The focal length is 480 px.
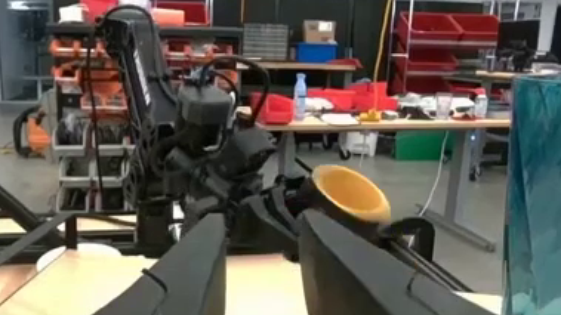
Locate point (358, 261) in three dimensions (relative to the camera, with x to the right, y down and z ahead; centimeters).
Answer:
(1.3, 1.7, 8.2)

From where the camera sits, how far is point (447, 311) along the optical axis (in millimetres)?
66

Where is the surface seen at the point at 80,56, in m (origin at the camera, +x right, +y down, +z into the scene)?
(-0.922, -0.465, 2.094)

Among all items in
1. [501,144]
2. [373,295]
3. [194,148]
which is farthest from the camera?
[501,144]

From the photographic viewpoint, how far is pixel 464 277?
8.389 ft

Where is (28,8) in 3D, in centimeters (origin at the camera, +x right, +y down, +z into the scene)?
(-262.9, -156.7, 465.5)

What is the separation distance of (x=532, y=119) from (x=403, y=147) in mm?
4408

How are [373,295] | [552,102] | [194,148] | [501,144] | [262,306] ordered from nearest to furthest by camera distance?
1. [373,295]
2. [552,102]
3. [262,306]
4. [194,148]
5. [501,144]

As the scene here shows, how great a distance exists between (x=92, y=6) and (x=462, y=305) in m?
2.334

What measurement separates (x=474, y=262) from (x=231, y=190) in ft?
8.192

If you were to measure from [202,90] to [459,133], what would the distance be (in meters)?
2.891

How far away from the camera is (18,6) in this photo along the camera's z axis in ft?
15.125

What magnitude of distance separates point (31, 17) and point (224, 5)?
81.77 inches

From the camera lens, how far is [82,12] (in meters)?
2.084

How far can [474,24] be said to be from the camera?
4675 mm

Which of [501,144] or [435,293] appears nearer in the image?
[435,293]

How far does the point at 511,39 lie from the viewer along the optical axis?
423.7 cm

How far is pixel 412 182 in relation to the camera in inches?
157.04

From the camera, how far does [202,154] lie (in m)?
0.561

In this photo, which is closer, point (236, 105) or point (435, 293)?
point (435, 293)

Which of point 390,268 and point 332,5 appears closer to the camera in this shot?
point 390,268

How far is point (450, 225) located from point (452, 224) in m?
0.027

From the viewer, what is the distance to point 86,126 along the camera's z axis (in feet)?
6.967
